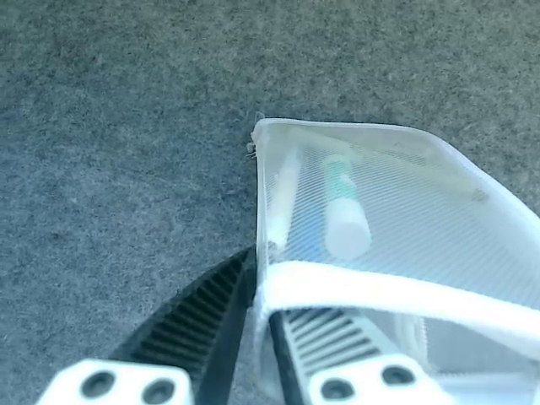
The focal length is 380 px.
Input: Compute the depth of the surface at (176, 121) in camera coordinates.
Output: 26.6 cm
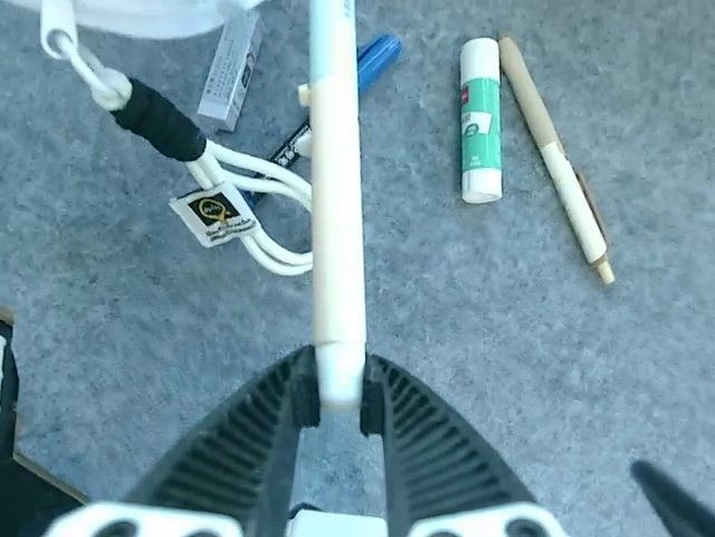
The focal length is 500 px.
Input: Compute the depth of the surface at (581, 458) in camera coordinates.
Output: 25.0 cm
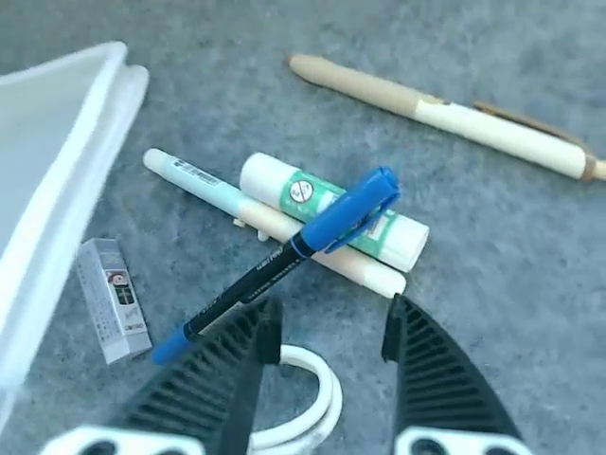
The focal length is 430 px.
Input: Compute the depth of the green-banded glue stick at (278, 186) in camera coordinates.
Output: 17.7 cm
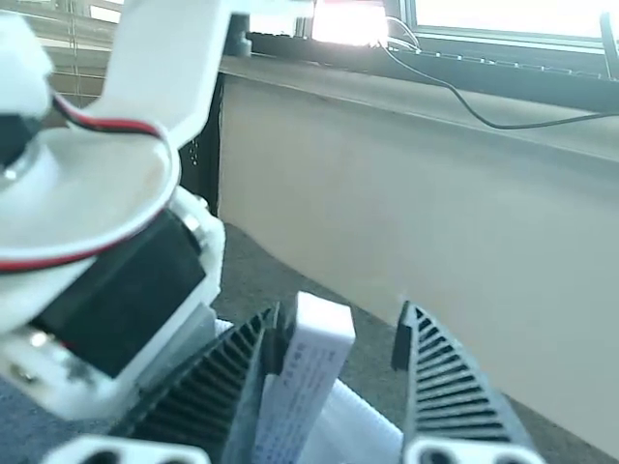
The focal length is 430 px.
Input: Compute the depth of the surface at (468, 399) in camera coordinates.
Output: 8.9 cm
